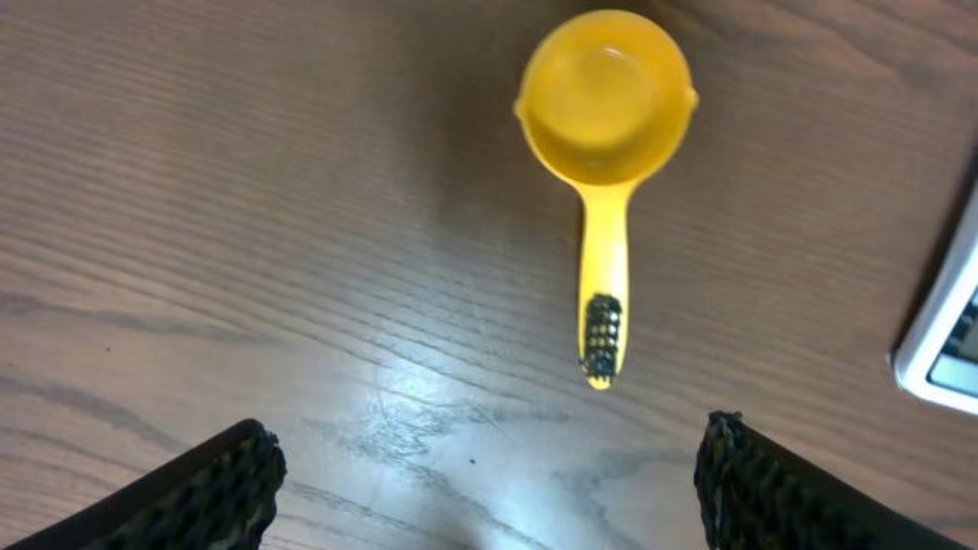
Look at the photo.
If the scale at pixel (935, 358) were knocked straight sideways toward the farther of the photo's left and right edges, which edge would it head for, left or right? Answer: left
Which half of the picture (right or left) would you mask so that the part of the scale at pixel (935, 358) disappears? Answer: right
